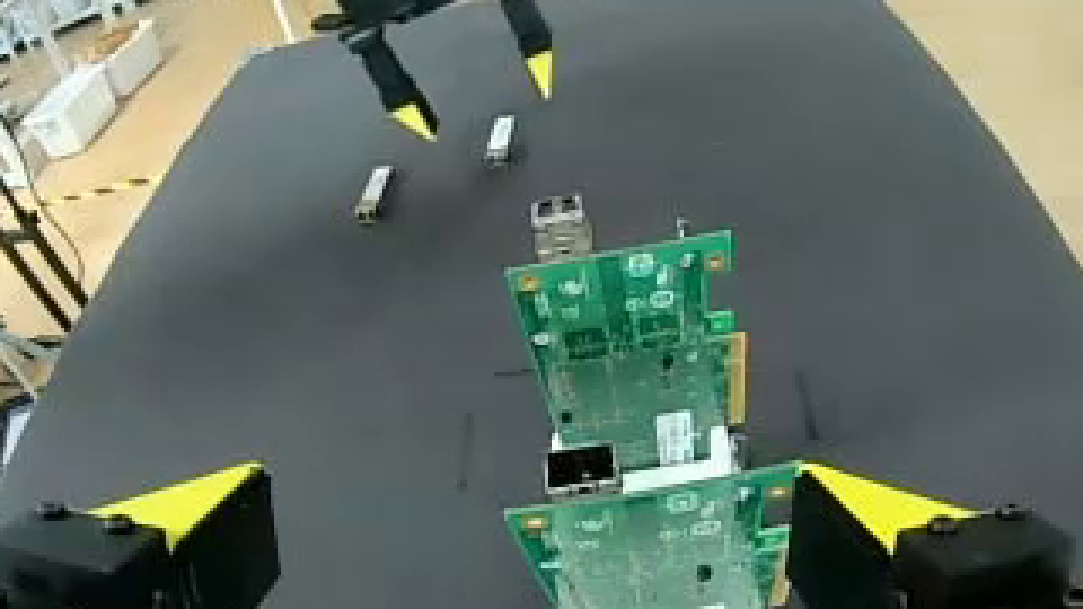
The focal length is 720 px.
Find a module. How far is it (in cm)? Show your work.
Location: (627, 350)
Opposite edges: (541, 375), (741, 339)
Size in pixels = √((741 − 541)² + (375 − 339)²) = 203 px
True size ≈ 6.6 cm
Depth = focal length × true size ÷ size in pixels = 720 × 6.6 ÷ 203 = 23.4 cm
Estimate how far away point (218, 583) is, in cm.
7.8
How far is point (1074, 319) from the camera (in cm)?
30.3
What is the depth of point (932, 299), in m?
0.338
